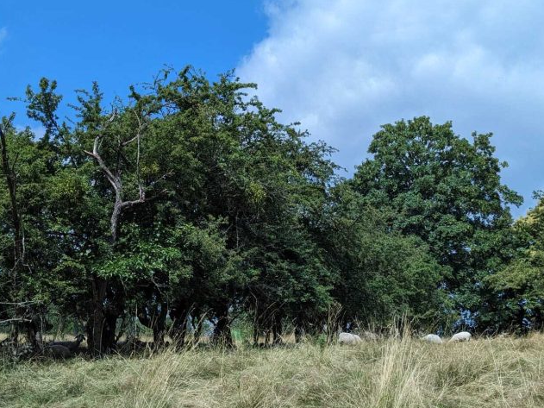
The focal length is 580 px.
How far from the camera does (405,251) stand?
21.8 metres

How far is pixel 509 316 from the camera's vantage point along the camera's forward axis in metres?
26.4

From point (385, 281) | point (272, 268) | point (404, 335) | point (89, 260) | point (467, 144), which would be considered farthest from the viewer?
point (467, 144)

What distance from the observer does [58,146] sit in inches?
505

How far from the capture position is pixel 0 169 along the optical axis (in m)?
11.5

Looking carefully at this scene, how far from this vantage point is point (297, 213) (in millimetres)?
15432

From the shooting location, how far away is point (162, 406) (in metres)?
5.81

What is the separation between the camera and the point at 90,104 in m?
13.6

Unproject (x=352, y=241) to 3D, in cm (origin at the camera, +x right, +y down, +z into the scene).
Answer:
(242, 112, 1764)

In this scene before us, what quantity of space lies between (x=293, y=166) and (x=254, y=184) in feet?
8.53

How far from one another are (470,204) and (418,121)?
4.94 m

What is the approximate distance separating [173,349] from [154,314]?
5.12 meters

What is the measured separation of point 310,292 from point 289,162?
3.53 m

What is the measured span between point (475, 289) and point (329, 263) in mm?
11755

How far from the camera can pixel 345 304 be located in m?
18.5

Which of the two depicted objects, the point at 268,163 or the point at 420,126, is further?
the point at 420,126

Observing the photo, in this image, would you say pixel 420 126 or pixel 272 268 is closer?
pixel 272 268

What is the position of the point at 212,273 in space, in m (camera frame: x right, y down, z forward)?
(-1.27, 1.49, 12.56)

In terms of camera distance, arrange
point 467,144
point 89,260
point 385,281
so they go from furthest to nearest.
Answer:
1. point 467,144
2. point 385,281
3. point 89,260

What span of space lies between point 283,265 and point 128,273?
4.62 meters

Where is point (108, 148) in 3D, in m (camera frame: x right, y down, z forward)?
(-3.56, -1.20, 12.71)

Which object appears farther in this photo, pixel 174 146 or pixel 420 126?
pixel 420 126

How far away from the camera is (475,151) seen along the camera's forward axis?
2783 cm
